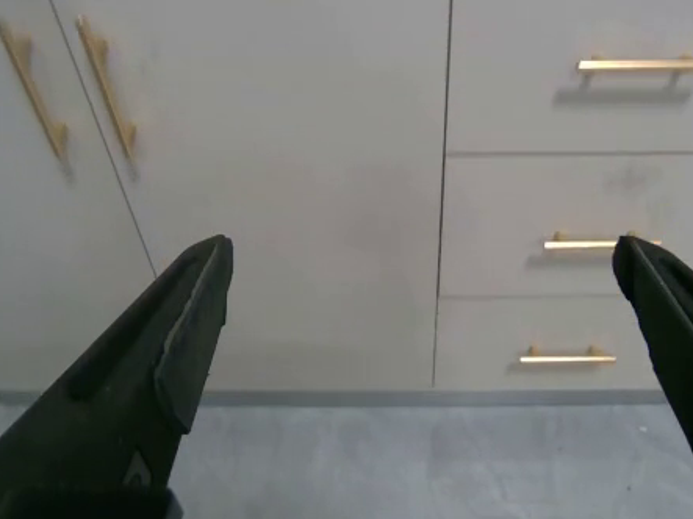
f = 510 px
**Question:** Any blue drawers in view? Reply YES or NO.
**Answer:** NO.

